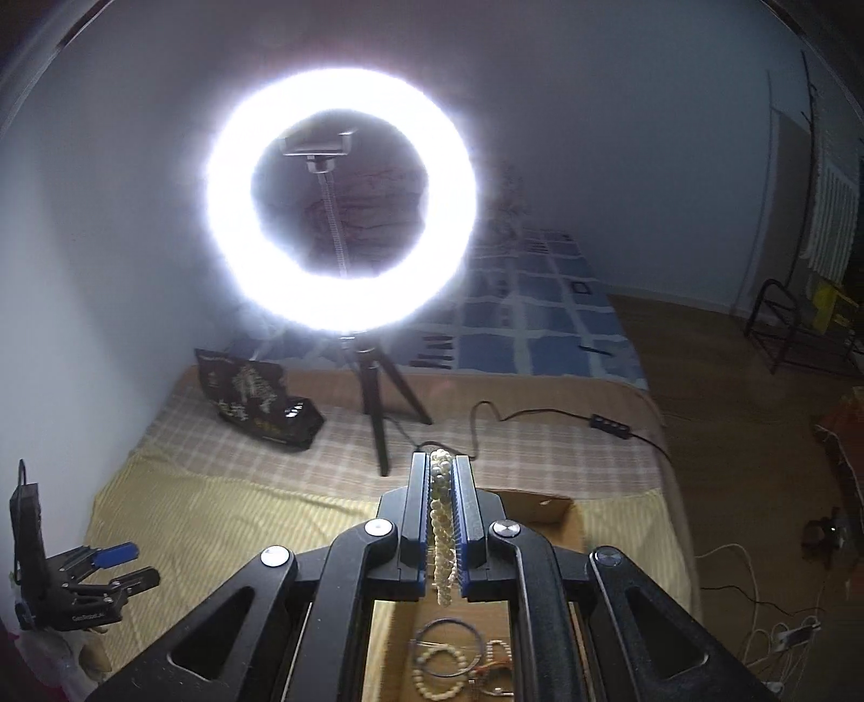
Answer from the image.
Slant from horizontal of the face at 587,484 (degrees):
0
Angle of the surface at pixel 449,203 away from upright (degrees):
4
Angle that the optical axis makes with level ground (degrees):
35
